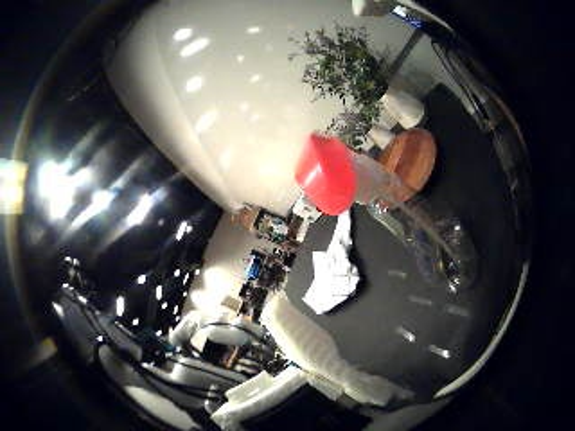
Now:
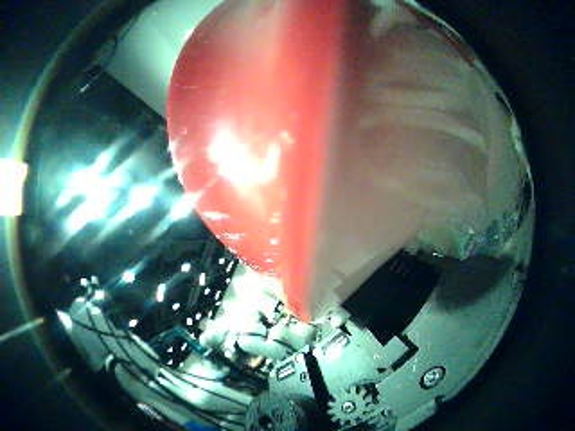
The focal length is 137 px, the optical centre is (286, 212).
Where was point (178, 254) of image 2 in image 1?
[134, 265]
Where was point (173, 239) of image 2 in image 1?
[129, 248]
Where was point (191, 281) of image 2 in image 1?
[147, 295]
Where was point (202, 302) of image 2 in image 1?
[161, 316]
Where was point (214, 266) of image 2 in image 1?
[170, 279]
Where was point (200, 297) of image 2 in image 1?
[158, 311]
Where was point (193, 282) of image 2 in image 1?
[149, 296]
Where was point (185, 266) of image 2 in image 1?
[142, 278]
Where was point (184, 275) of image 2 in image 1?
[139, 288]
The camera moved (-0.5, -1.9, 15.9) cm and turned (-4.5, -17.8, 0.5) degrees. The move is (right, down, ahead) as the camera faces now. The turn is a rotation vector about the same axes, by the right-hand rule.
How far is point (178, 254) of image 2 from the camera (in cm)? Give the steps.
In image 1: (134, 265)
Lens distortion: too large to triangulate
Depth ≈ 305.2 cm
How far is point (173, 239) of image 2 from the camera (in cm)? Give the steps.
In image 1: (129, 248)
Lens distortion: too large to triangulate
Depth ≈ 281.6 cm
